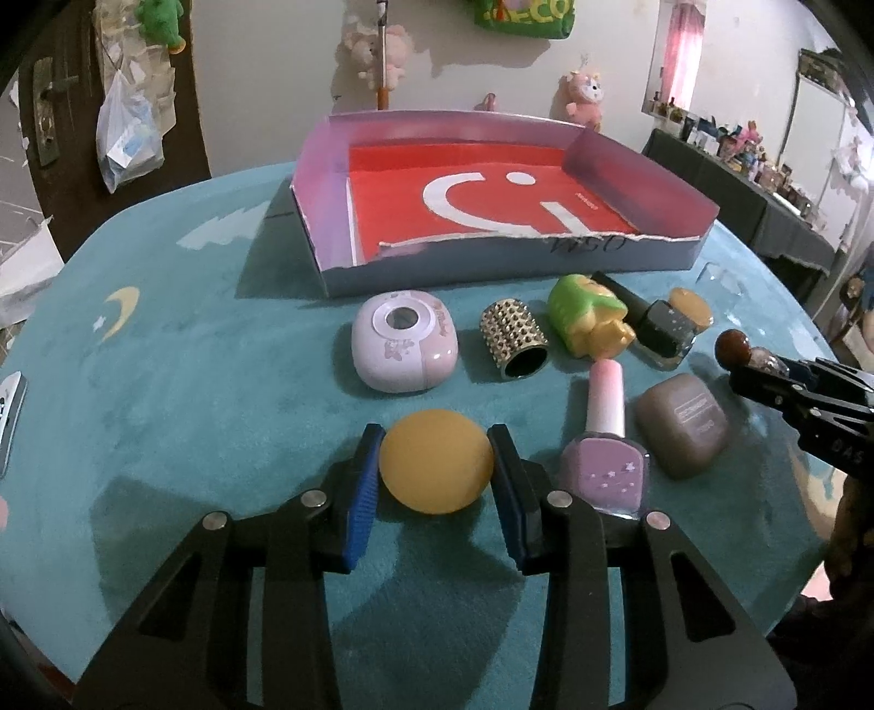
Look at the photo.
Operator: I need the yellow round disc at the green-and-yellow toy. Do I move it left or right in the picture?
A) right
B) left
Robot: A
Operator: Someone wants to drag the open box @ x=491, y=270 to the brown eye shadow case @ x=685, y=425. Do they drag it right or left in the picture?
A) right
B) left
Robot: A
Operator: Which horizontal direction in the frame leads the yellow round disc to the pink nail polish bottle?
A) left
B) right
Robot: B
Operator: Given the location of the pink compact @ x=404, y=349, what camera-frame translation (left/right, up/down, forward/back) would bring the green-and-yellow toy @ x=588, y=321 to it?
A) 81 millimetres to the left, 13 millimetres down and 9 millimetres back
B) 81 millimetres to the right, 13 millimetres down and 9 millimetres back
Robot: A
